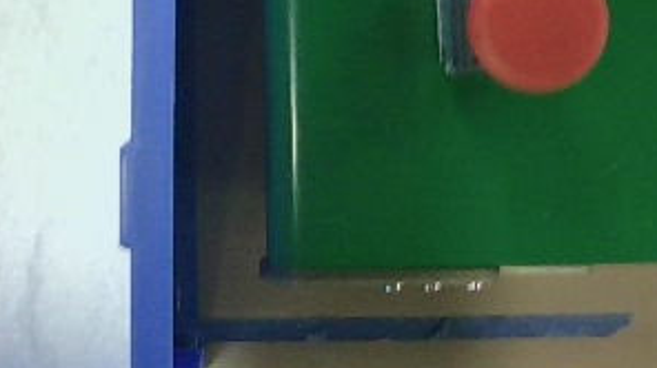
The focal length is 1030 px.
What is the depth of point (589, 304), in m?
0.429
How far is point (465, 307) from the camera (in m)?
0.426
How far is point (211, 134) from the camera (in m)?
0.418
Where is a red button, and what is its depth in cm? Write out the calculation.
Position in the image: (536, 25)
Opposite edges: (467, 22), (609, 22)
Size in pixels = 609 - 467 = 142 px
Actual size ~ 4.2 cm
Distance from the camera = focal length * actual size / size in pixels = 1030 * 4.2 / 142 = 30.5 cm
